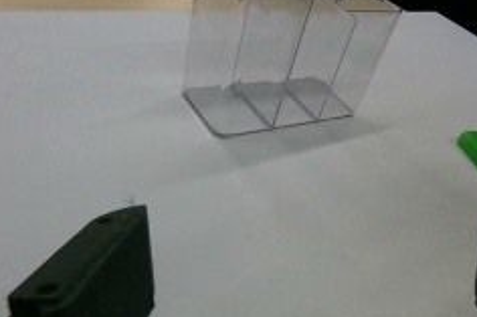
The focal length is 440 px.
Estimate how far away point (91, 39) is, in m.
0.33
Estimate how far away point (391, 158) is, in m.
0.32
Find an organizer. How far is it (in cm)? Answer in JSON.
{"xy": [292, 29], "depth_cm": 25.0}
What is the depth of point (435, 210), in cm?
28.8
